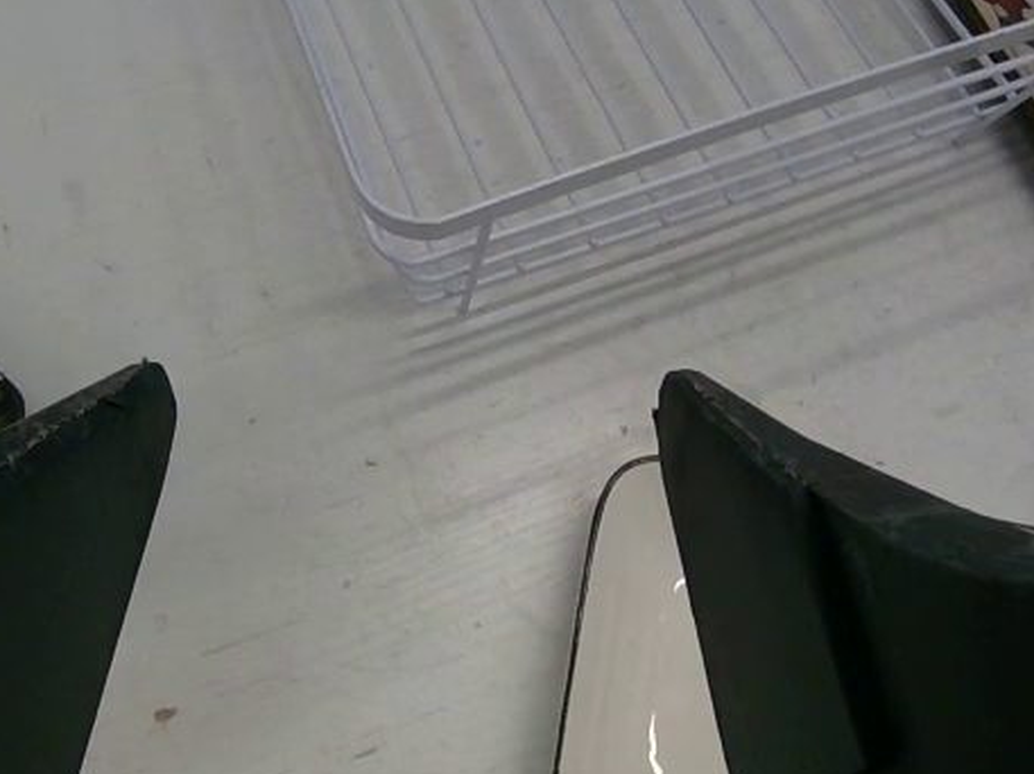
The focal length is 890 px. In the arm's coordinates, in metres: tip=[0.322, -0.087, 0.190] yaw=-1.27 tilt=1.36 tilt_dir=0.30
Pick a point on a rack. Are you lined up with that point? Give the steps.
Rack: at (598, 21)
Spot straight below the gripper: (415, 573)
Offset right in the picture ≈ 0.080 m
Offset up in the picture ≈ 0.248 m
Picture right, in the arm's axes = (cos(yaw), sin(yaw)) = (cos(-1.27), sin(-1.27)) = (0.296, -0.955)
Picture up, in the arm's axes = (-sin(yaw), cos(yaw)) = (0.955, 0.296)
Move = offset right * picture right + offset up * picture up = 0.080 * (0.296, -0.955) + 0.248 * (0.955, 0.296) = (0.261, -0.003) m
Goal = tip + move = (0.322, -0.087) + (0.261, -0.003) = (0.583, -0.090) m
Distance to move = sqrt(0.261^2 + (-0.003)^2) = 0.261 m
Lined up (within 0.02 m)? 0.261 >= 0.02, so no
